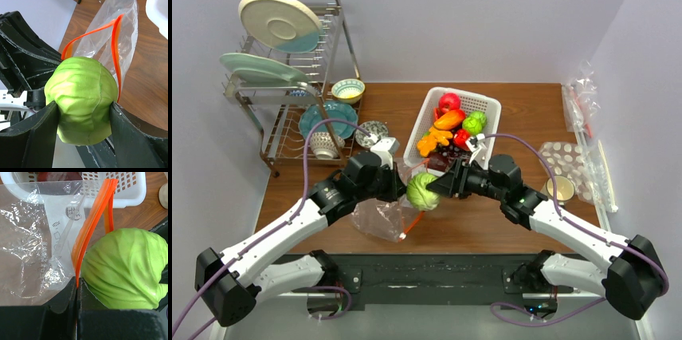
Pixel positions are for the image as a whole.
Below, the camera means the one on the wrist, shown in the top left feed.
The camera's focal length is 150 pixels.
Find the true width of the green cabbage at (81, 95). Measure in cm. 6.2cm
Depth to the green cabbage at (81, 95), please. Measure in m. 0.119m
